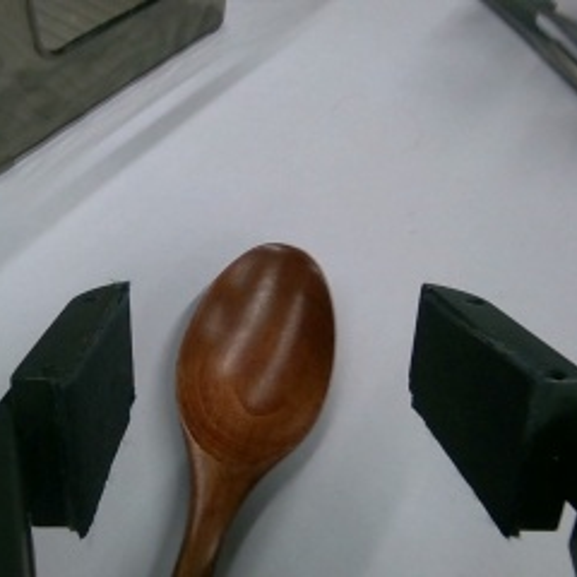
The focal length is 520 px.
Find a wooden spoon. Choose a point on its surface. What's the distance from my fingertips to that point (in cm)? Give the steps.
Where the fingertips would meet: pixel (273, 323), depth: about 11.4 cm
Wooden spoon: pixel (258, 342), depth: about 14.0 cm
Forward = object depth - fingertip depth = 14.0 - 11.4 = 2.6 cm
Right of the fingertips: about -0.2 cm
Down from the fingertips: about 0.7 cm
Distance = sqrt(forward^2 + right^2 + down^2) = sqrt(2.6^2 + (-0.2)^2 + 0.7^2) = 2.7 cm
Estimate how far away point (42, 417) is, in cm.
6.8
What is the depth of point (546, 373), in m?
0.067
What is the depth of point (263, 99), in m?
0.226
